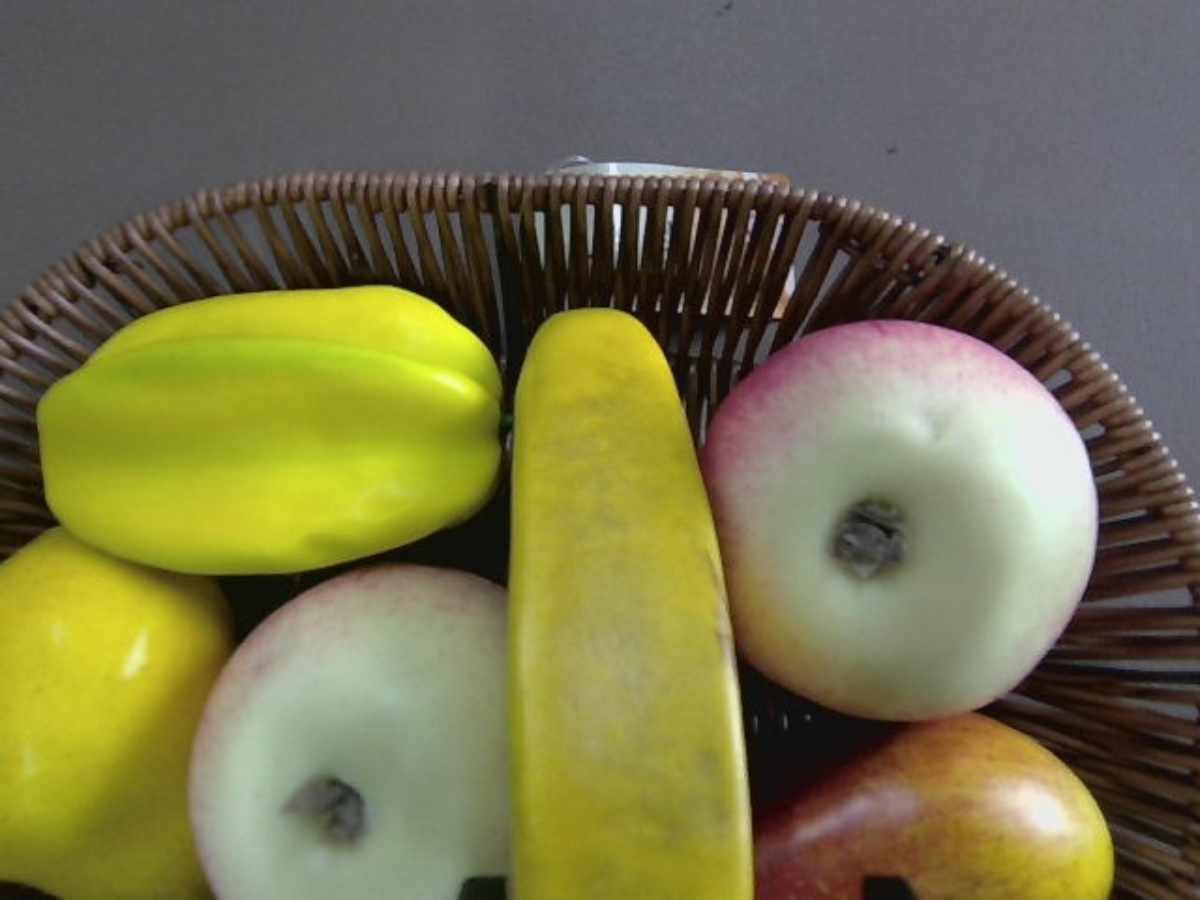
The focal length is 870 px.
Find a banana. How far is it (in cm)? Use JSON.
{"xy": [630, 805], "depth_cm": 11.8}
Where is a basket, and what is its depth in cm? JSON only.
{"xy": [732, 267], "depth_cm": 21.3}
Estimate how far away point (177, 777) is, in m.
0.166
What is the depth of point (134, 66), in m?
0.268
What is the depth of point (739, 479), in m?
0.161
